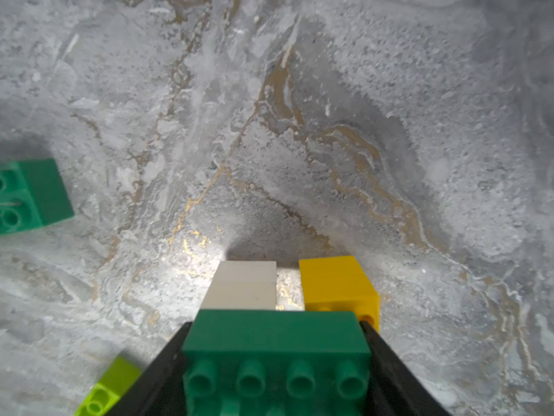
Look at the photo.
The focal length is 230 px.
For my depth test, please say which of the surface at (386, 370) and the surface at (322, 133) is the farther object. surface at (322, 133)
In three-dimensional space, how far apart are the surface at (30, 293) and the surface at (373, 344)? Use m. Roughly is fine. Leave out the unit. 0.18
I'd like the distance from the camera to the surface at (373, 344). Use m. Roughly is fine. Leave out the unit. 0.08
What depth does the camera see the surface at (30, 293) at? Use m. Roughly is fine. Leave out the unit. 0.13
